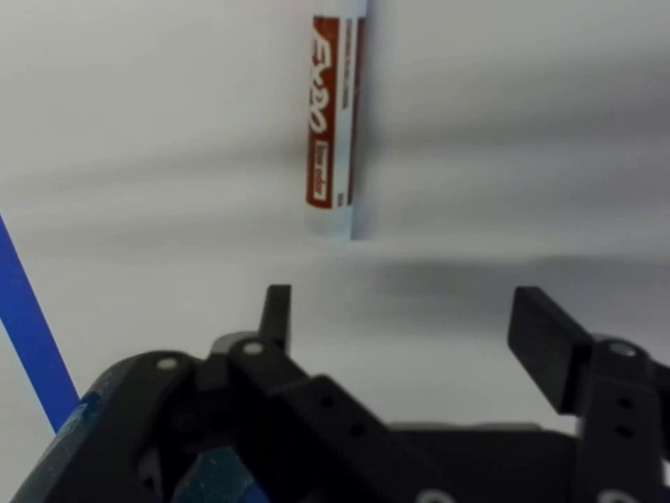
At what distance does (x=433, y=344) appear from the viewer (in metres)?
0.236

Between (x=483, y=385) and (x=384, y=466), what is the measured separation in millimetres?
184

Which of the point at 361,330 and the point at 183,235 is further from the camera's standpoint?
the point at 361,330

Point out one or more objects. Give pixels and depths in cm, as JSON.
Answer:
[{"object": "marker", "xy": [333, 112], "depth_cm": 17.2}, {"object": "cup", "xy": [217, 478], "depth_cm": 21.0}]

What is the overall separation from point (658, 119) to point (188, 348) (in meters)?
0.213

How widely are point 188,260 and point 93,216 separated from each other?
0.143ft

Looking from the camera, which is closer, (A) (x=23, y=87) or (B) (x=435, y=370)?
(A) (x=23, y=87)

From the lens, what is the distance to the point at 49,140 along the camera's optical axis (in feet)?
0.644

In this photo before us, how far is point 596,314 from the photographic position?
8.77 inches

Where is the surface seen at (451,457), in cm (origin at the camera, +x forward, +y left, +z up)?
(8.9, -2.0, -3.5)

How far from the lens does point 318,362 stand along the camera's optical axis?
0.806ft

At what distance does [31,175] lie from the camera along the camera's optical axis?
0.204 meters

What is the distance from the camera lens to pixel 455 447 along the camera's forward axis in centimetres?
9.2

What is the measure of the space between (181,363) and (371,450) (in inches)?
1.96

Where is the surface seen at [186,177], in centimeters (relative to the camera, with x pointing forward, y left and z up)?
(20.1, 5.9, 2.9)

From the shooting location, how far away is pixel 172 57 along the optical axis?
178mm

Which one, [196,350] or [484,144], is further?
[196,350]

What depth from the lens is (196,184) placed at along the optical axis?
20.3 cm
